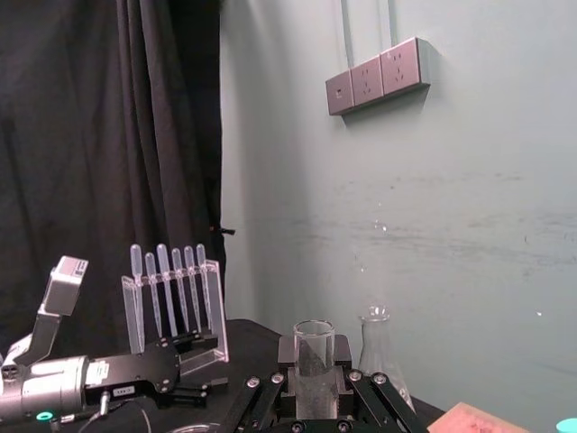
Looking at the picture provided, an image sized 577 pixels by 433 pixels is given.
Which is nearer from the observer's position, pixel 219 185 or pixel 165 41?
pixel 165 41

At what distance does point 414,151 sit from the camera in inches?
29.77

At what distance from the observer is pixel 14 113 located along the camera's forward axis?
1017mm

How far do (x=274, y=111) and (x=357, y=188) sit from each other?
42.9 cm

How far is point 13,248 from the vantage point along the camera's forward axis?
1.031 m

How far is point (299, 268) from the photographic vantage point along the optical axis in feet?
3.752

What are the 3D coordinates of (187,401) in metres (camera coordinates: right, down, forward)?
(-0.115, 0.197, 0.386)

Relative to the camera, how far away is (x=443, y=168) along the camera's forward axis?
2.323 feet

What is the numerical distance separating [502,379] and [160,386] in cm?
62.1

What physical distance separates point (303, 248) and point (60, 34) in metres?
0.980

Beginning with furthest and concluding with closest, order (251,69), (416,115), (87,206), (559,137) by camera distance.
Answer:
1. (251,69)
2. (87,206)
3. (416,115)
4. (559,137)

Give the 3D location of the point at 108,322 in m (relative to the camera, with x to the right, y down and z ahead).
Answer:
(-0.611, 0.334, 1.174)

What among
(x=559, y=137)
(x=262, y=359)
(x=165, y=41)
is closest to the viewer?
(x=559, y=137)

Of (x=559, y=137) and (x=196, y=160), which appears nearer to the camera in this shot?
(x=559, y=137)

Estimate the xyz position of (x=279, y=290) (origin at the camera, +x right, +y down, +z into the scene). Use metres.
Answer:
(-0.043, 0.240, 1.257)

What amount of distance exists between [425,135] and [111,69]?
3.224 feet

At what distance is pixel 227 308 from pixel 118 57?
108.5 centimetres

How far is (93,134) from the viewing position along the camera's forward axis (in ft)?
3.666

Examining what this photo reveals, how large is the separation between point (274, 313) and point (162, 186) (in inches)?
24.62

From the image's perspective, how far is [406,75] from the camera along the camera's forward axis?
701mm

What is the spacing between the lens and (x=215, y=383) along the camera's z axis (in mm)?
401

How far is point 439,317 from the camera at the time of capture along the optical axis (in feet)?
2.489

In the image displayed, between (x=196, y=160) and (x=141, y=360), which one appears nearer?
(x=141, y=360)
